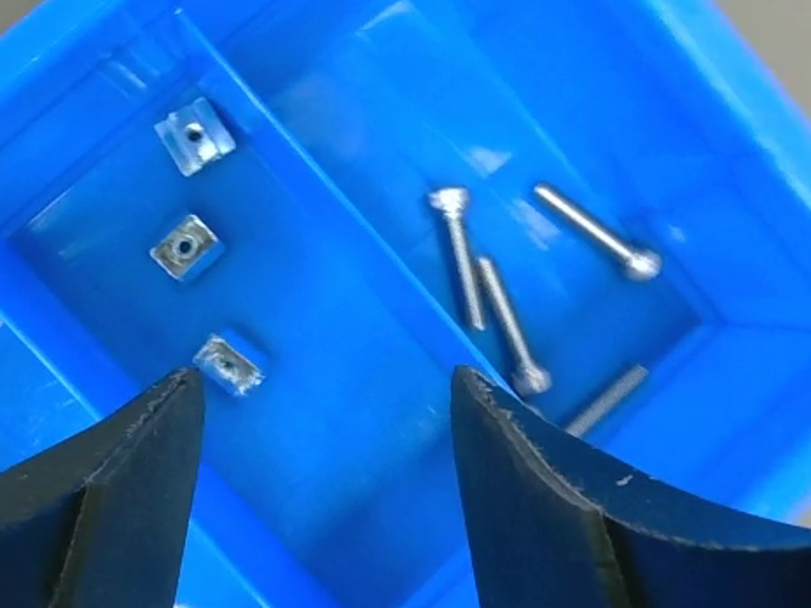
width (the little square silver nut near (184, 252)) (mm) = 20
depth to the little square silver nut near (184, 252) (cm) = 22
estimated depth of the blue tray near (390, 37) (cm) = 23
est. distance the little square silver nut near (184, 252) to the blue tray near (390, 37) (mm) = 101
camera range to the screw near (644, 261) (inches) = 9
